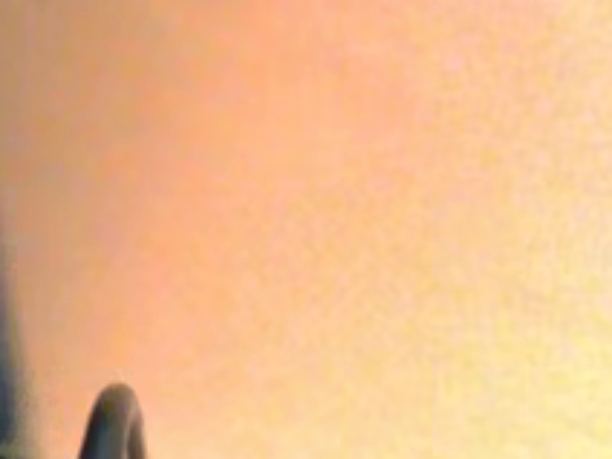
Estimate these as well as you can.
please estimate depth for the surface at (359, 241)

430mm.

how far is the surface at (1, 18) from the surface at (359, 241) in real life

258mm.

which one is more distant the surface at (538, 189) or the surface at (1, 18)

The surface at (1, 18).

How much extra distance from the camera does the surface at (90, 50) have compared with the surface at (532, 174)?

116mm.

what is distance of the surface at (471, 451) to the camera

417mm.

